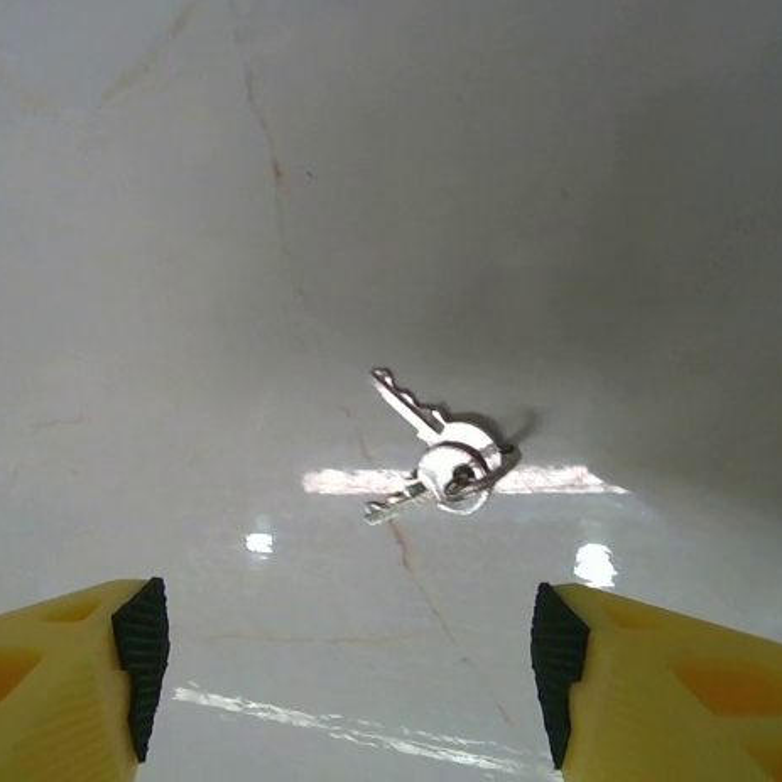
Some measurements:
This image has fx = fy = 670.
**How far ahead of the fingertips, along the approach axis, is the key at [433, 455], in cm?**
3.8 cm

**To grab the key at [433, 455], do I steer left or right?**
right

